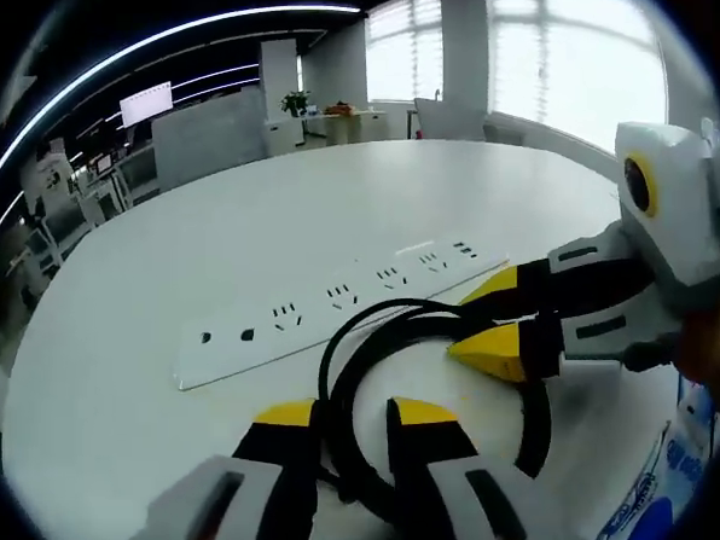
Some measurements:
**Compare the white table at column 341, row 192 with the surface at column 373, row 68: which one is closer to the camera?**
The white table at column 341, row 192

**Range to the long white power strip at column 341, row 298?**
Roughly 19 cm

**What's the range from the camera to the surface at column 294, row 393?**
Roughly 13 cm

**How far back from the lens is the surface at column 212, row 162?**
Roughly 77 cm

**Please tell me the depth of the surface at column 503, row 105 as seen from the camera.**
Roughly 177 cm

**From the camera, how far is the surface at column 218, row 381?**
Roughly 13 cm

